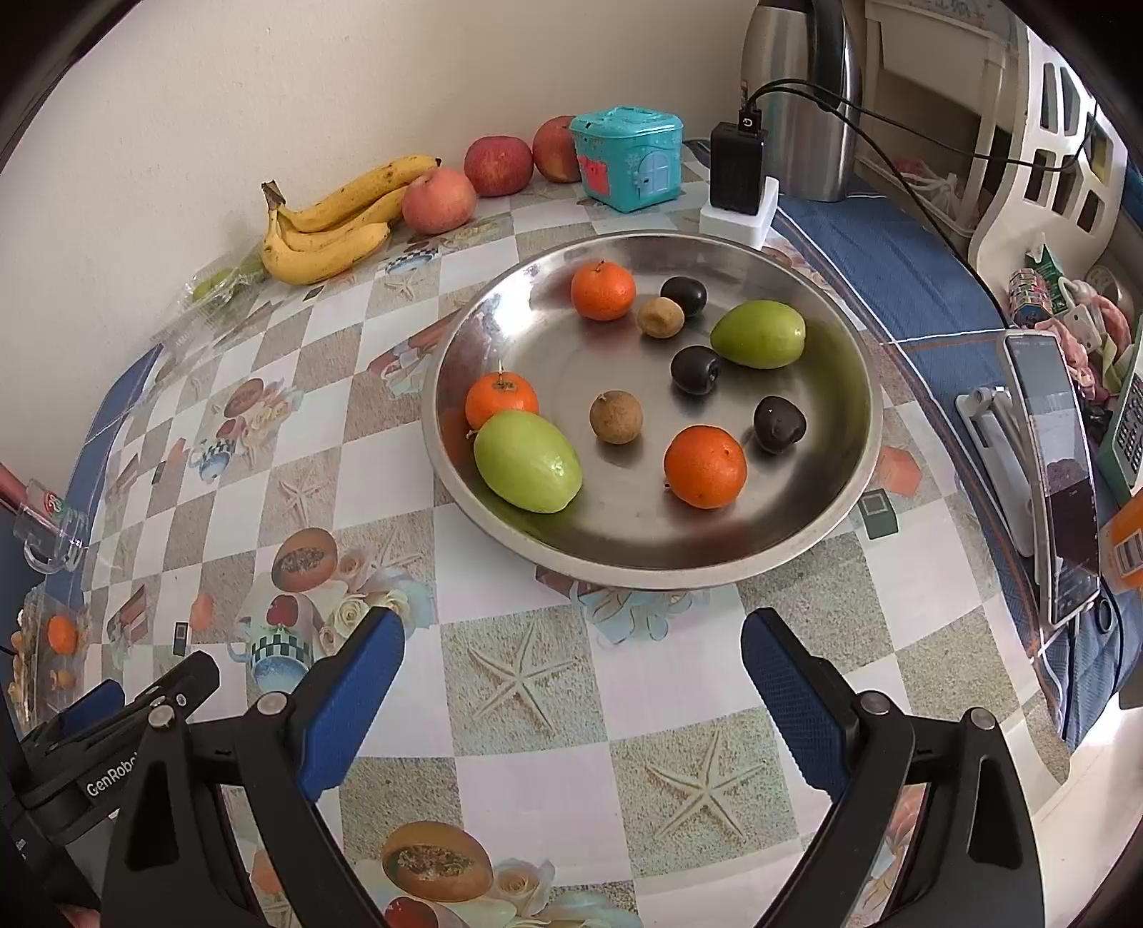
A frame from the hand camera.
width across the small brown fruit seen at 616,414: 0.025 metres
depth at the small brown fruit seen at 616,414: 0.199 metres
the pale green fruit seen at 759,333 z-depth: 0.200 metres
